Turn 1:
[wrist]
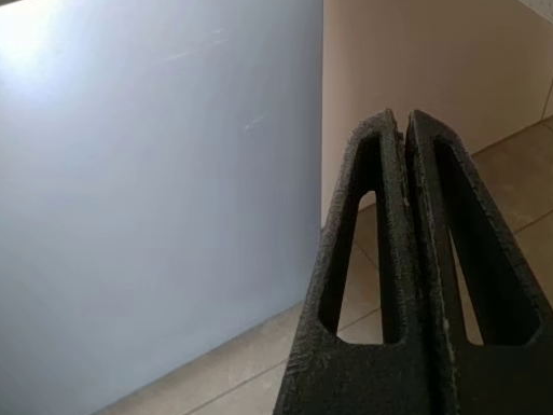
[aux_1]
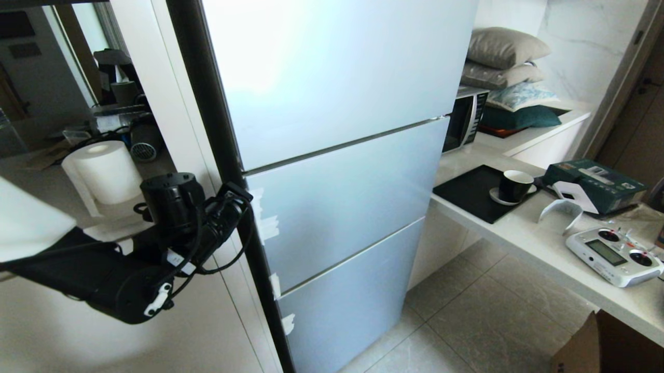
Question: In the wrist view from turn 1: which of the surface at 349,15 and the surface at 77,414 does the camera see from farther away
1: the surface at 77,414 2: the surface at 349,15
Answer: 1: the surface at 77,414

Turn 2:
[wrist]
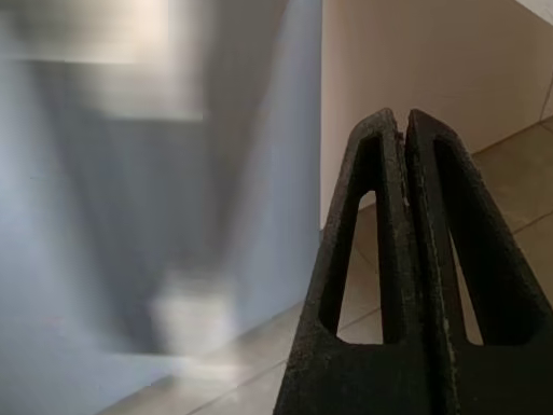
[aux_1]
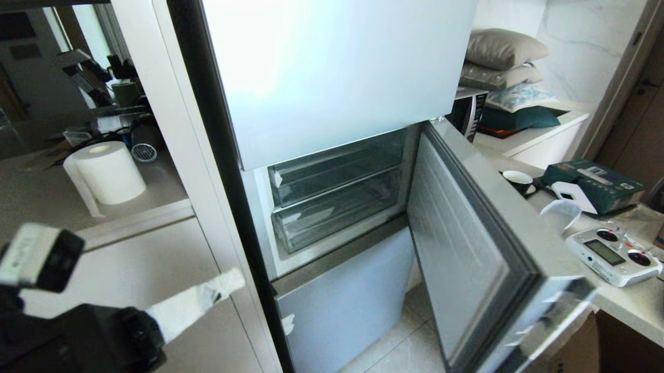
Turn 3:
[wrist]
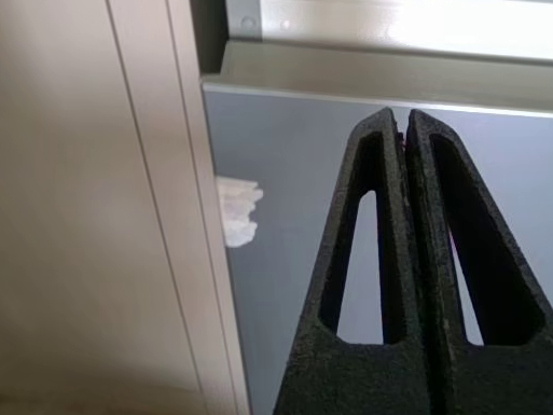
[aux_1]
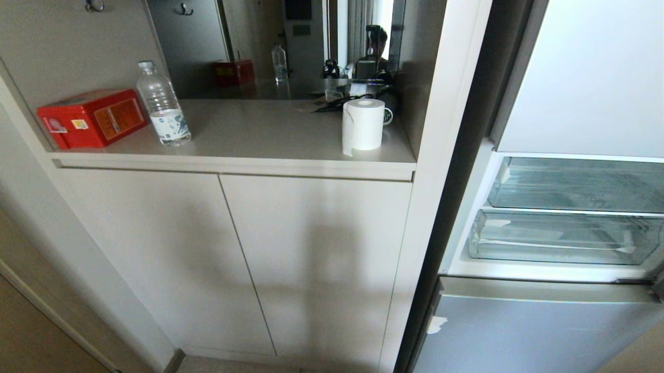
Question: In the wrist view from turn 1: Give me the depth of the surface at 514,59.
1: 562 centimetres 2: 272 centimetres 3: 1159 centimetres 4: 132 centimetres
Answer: 4: 132 centimetres

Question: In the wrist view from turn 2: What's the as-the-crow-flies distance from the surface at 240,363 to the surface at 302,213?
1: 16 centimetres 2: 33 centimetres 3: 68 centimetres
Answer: 2: 33 centimetres

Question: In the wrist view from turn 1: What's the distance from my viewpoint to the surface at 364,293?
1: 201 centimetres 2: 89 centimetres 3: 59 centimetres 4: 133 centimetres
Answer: 4: 133 centimetres

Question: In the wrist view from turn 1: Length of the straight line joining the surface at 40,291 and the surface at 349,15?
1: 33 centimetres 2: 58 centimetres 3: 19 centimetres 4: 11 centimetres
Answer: 2: 58 centimetres

